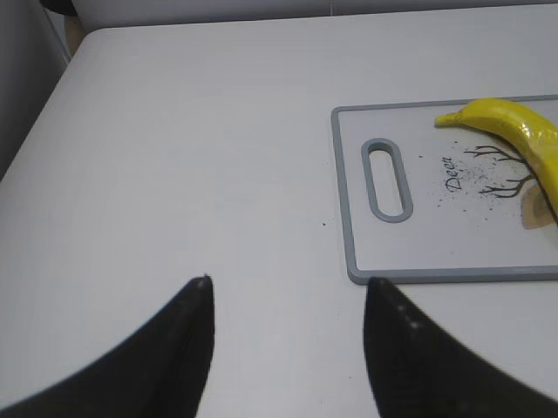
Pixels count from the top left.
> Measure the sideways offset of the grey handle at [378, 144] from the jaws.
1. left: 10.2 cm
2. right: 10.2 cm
2
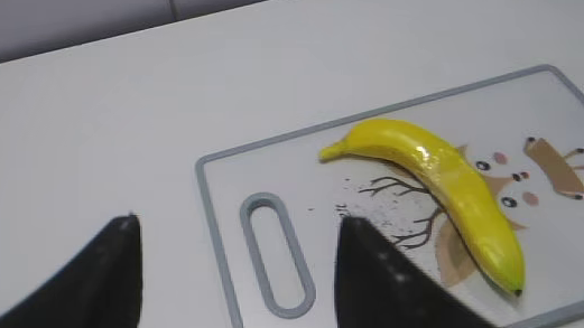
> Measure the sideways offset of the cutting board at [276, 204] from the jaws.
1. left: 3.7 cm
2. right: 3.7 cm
2
